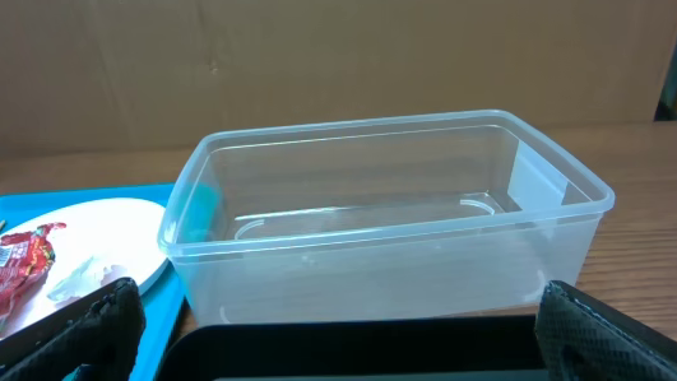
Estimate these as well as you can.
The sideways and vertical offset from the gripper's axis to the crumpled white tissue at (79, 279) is 229 mm left and 183 mm down.
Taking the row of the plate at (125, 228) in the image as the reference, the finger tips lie below it.
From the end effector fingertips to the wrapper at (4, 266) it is 397 mm.
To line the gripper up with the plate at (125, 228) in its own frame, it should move 217 mm left and 174 mm down.
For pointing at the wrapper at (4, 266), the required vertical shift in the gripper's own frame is down.
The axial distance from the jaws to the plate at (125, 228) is 273 mm.
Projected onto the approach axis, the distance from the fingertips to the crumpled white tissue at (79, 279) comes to 207 mm.
